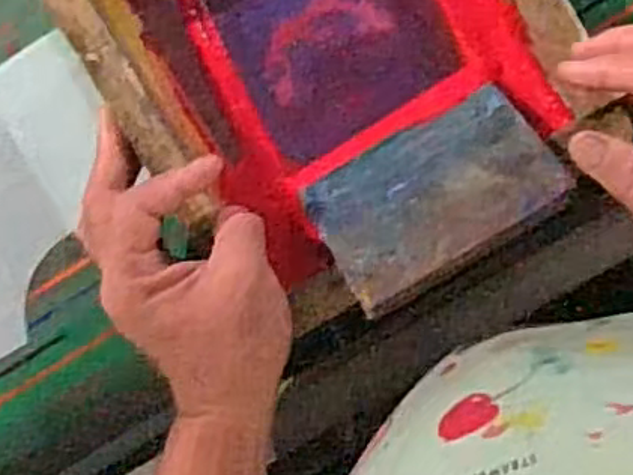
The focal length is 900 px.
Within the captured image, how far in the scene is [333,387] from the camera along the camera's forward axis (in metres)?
0.514

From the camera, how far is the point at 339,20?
0.515 metres

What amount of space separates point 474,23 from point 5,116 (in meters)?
0.290

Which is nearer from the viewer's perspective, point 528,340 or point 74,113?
point 528,340

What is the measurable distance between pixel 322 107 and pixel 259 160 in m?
0.048

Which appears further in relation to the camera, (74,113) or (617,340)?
(74,113)

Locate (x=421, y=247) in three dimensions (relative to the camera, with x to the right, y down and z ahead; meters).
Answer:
(0.054, 0.005, 0.458)

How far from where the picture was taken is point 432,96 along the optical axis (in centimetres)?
51.7

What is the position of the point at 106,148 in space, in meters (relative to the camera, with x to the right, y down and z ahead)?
(-0.112, -0.048, 0.479)

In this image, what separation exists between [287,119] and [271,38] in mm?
47

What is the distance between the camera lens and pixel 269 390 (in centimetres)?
46.2

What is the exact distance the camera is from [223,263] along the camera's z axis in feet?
1.458

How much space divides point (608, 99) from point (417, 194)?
117 mm

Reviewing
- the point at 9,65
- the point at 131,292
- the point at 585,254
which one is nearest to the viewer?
the point at 131,292

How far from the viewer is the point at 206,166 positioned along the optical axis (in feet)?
1.492

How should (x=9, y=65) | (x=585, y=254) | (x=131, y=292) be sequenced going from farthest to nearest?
(x=9, y=65) > (x=585, y=254) > (x=131, y=292)

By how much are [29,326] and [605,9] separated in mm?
395

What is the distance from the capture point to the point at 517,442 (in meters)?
0.387

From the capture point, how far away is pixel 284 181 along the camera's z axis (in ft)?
1.726

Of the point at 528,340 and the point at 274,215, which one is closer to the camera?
the point at 528,340

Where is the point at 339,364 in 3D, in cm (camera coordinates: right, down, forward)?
(1.3, 7.3, 51.5)

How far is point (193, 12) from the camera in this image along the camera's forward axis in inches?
19.73

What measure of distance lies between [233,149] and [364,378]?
0.499ft
